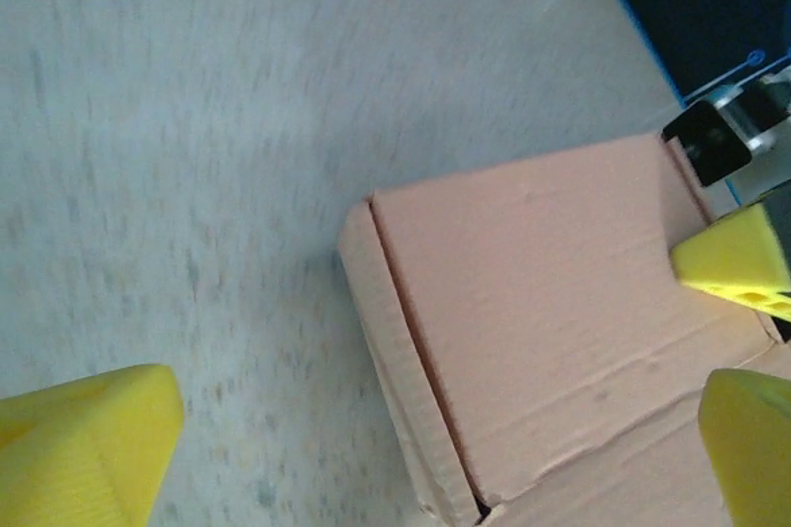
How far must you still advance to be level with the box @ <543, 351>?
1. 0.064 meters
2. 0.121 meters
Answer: 1
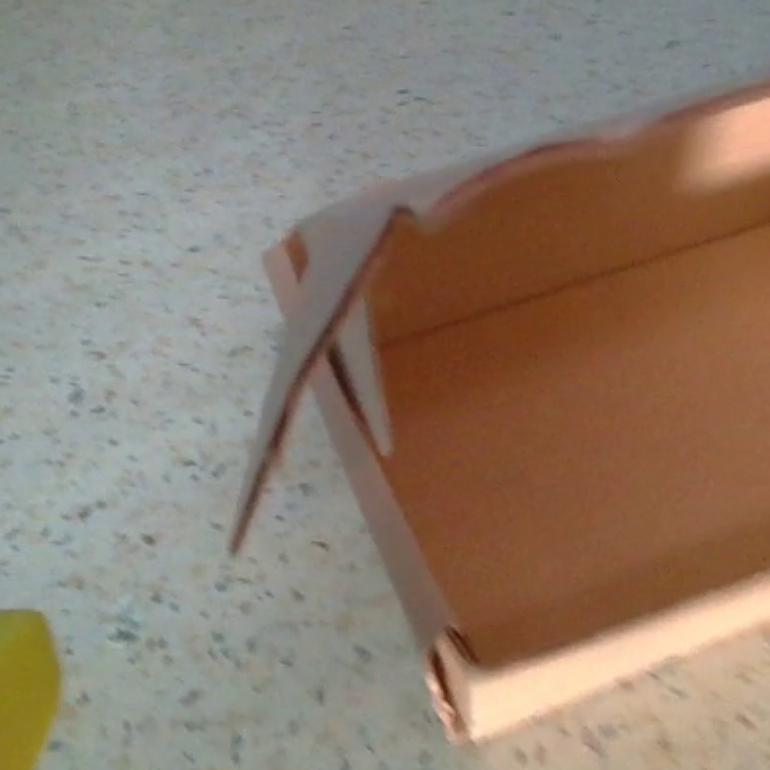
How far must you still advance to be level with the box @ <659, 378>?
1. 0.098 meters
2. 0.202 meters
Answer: 1
